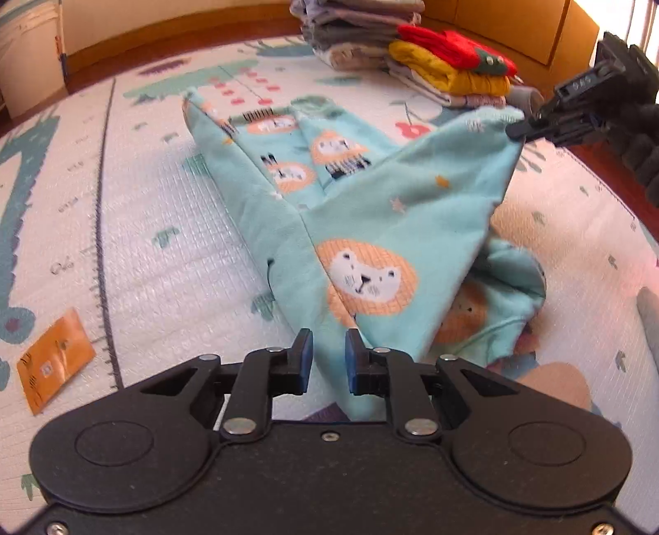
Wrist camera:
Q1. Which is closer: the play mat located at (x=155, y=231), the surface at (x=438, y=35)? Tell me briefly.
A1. The play mat located at (x=155, y=231) is closer.

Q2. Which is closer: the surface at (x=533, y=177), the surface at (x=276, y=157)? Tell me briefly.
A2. The surface at (x=276, y=157) is closer.

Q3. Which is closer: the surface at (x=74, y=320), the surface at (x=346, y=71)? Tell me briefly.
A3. The surface at (x=74, y=320) is closer.

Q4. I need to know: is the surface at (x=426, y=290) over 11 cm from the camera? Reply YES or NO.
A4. YES

